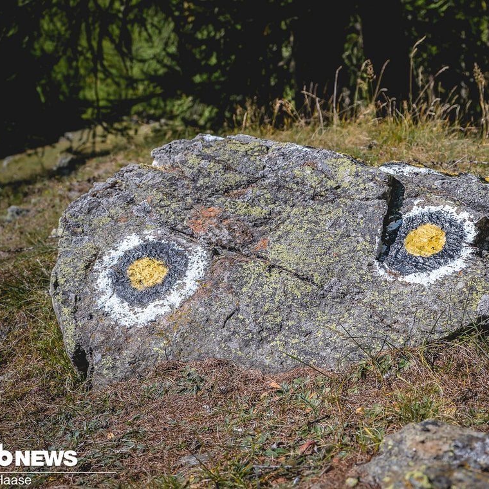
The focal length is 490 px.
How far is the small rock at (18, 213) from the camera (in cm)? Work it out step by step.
Opposite edges: (5, 218), (29, 208)
True size ≈ 33.4 cm
Size in the image = √((29 − 5)² + (218 − 208)²) = 26 px
Distance = focal length × true size / size in the image = 490 × 33.4 / 26 = 629.5 cm
